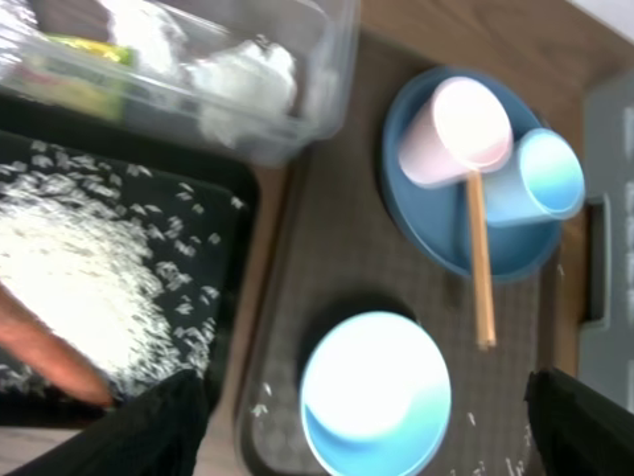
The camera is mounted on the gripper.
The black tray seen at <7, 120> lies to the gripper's left.
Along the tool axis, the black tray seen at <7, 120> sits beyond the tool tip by 22.0cm.
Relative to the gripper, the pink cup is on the right.
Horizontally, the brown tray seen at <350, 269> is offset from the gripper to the left.
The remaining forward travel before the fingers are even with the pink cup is 28.0cm.
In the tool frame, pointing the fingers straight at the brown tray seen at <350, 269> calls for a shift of 1.1cm to the left and 11.5cm down.
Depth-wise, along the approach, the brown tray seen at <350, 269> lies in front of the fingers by 25.2cm.
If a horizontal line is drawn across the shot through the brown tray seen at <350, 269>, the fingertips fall below it.
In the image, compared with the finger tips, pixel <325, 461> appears lower.
